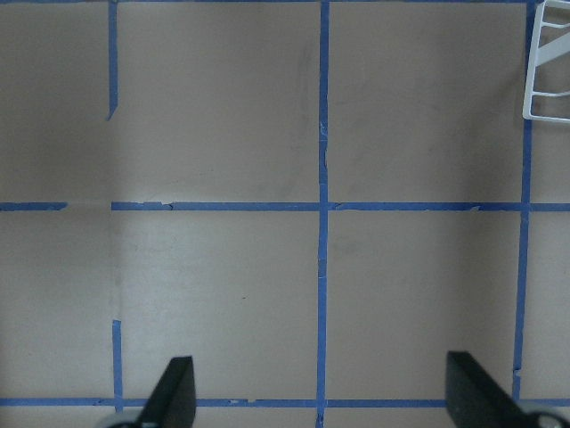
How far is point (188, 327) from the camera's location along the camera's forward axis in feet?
1.633

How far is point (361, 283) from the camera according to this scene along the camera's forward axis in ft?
1.623

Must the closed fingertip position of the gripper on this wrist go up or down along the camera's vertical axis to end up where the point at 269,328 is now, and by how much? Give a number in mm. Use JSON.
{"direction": "down", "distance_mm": 80}

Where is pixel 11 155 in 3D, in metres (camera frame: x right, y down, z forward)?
(-0.323, -0.068, 0.482)

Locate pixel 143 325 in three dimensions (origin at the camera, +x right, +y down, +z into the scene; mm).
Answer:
(-172, 133, 497)

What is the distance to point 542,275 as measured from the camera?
0.495 metres

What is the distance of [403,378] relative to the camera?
503 millimetres

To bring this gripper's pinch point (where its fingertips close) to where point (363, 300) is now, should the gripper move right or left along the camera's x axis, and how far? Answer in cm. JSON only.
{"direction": "right", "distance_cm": 8.0}

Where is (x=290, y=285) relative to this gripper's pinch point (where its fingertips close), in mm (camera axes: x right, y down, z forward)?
(-7, 28, 335)

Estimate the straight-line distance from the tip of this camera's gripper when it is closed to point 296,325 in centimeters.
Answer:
34.6

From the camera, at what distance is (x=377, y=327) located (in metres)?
0.499

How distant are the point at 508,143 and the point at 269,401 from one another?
42.0 cm

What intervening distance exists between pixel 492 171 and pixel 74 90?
19.55 inches

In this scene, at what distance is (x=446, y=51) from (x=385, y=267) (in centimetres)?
26.1

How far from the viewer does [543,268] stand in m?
0.494

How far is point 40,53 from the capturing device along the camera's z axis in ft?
1.558

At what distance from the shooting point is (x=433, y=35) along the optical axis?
47.5 centimetres

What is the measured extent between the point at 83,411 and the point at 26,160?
31.0 centimetres

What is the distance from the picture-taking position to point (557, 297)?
497 mm

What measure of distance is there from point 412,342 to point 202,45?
42.9 cm

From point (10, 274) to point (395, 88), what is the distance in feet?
1.657

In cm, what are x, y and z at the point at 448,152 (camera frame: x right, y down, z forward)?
(18.9, -7.3, 48.5)
